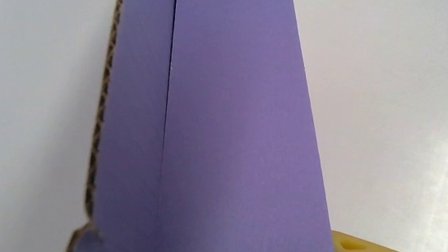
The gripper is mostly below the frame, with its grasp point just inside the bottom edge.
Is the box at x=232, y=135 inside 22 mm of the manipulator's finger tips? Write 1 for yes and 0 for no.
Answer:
0
